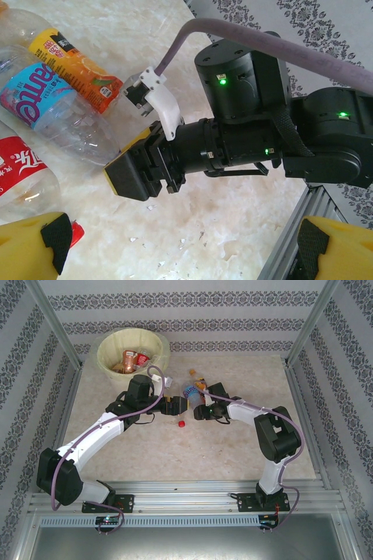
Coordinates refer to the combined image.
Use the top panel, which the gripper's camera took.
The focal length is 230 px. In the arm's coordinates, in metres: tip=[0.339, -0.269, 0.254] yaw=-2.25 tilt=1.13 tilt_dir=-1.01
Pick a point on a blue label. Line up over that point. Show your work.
Blue label: pixel (41, 101)
Going straight down, the gripper lands at: (65, 262)
Error right in the image ~ -0.079 m
Error up in the image ~ 0.149 m
Image right, in the arm's axes = (cos(yaw), sin(yaw)) = (cos(-2.25), sin(-2.25)) = (-0.628, -0.778)
Image up, in the arm's axes = (-sin(yaw), cos(yaw)) = (0.778, -0.628)
Move = error right * image right + error up * image up = -0.079 * (-0.628, -0.778) + 0.149 * (0.778, -0.628) = (0.166, -0.032) m
New position = tip + move = (0.339, -0.269) + (0.166, -0.032) = (0.505, -0.301) m
Length of the move = sqrt(0.166**2 + (-0.032)**2) = 0.169 m
Lined up before the move (within 0.02 m)? 0.169 >= 0.02, so no
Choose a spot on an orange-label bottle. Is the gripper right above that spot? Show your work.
Orange-label bottle: pixel (76, 70)
Going straight down, the gripper lands at: (65, 262)
Error right in the image ~ -0.058 m (measured in the arm's xy plane; from this camera angle, the point appears right of the landing spot)
Error up in the image ~ 0.220 m
Image right, in the arm's axes = (cos(yaw), sin(yaw)) = (cos(-2.25), sin(-2.25)) = (-0.628, -0.778)
Image up, in the arm's axes = (-sin(yaw), cos(yaw)) = (0.778, -0.628)
Move = error right * image right + error up * image up = -0.058 * (-0.628, -0.778) + 0.220 * (0.778, -0.628) = (0.208, -0.093) m
New position = tip + move = (0.339, -0.269) + (0.208, -0.093) = (0.547, -0.362) m
Length of the move = sqrt(0.208**2 + (-0.093)**2) = 0.228 m
Lined up (within 0.02 m)? 0.228 >= 0.02, so no
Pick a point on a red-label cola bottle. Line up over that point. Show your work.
Red-label cola bottle: pixel (20, 175)
Going straight down, the gripper lands at: (65, 262)
Error right in the image ~ -0.071 m
Error up in the image ~ 0.066 m
Image right, in the arm's axes = (cos(yaw), sin(yaw)) = (cos(-2.25), sin(-2.25)) = (-0.628, -0.778)
Image up, in the arm's axes = (-sin(yaw), cos(yaw)) = (0.778, -0.628)
Move = error right * image right + error up * image up = -0.071 * (-0.628, -0.778) + 0.066 * (0.778, -0.628) = (0.096, 0.014) m
New position = tip + move = (0.339, -0.269) + (0.096, 0.014) = (0.435, -0.255) m
Length of the move = sqrt(0.096**2 + 0.014**2) = 0.097 m
Lined up before the move (within 0.02 m)? 0.097 >= 0.02, so no
